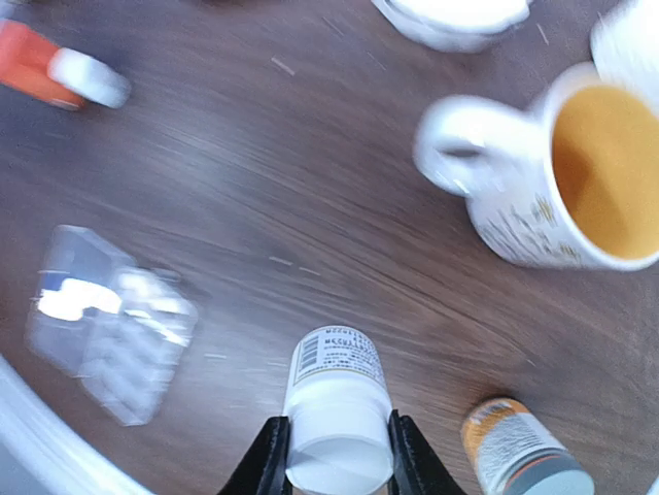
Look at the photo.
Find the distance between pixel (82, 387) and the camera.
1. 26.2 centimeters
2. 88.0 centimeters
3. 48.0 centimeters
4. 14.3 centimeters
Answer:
1. 26.2 centimeters
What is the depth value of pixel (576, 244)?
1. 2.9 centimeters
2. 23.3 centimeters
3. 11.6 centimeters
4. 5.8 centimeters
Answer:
3. 11.6 centimeters
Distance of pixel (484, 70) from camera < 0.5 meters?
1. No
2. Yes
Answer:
2. Yes
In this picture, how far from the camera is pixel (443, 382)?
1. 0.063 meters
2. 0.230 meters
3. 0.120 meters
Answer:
2. 0.230 meters
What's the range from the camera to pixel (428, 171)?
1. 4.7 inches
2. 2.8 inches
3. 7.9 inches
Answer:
3. 7.9 inches
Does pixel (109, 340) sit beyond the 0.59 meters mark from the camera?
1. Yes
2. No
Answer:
2. No
